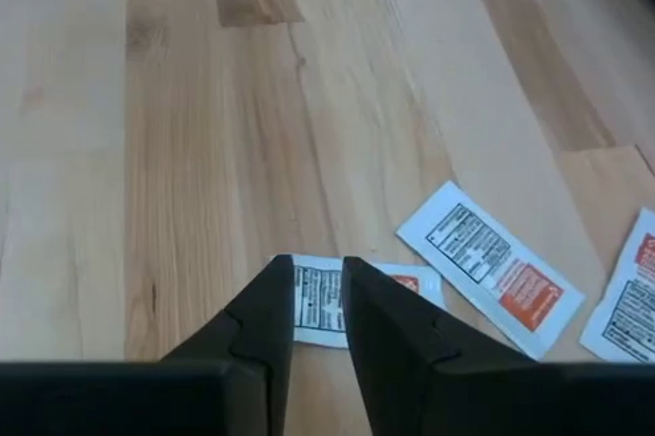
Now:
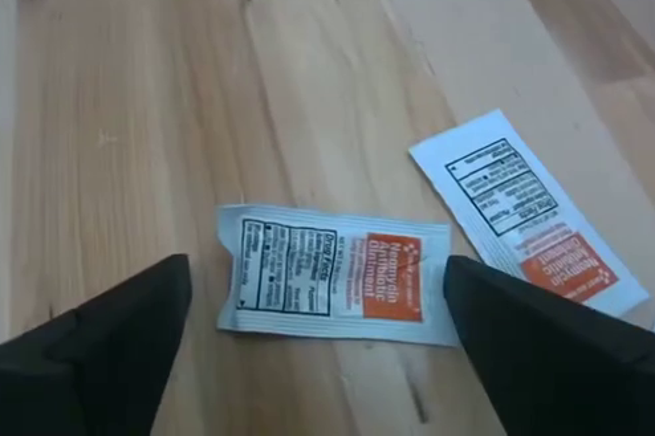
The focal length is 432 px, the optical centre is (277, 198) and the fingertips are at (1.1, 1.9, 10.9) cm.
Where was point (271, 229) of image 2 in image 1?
[307, 271]
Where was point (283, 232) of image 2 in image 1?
[316, 273]
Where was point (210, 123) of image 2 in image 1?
[271, 158]
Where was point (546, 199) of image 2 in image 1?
[501, 244]
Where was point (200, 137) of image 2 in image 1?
[264, 168]
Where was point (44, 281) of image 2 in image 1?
[148, 266]
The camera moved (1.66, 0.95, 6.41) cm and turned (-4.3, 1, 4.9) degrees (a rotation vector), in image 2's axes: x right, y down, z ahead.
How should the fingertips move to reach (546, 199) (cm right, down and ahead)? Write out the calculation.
Same point in image 1: (501, 244)
Lens distortion: small
With the camera's turn undone = (501, 244) rotated by (4.3, -1, -4.9) degrees = (492, 192)
Shift in x = 492 − 546 = -54 px
Pixels from centre = 492 − 277 = 215 px
Depth = (focal length × move right − pixels from centre × move ahead) ÷ shift = (432 × 1.66 − 215 × 6.41) ÷ (-54) = (717.12 − 1378.15) ÷ (-54) = -661.03 ÷ (-54) = 12.2 cm
Right of the camera = (x − centre x) × depth ÷ focal length = (546 − 277) × 12.2 ÷ 432 = 7.6 cm
Down from the camera = (y − centre y) × depth ÷ focal length = (199 − 198) × 12.2 ÷ 432 = 0.0 cm
From the fingertips = (right, down, depth) − fingertips = (7.6, 0.0, 12.2) − (1.1, 1.9, 10.9) = (6.5, -1.9, 1.3) cm
Is that point where the fingertips would close? no
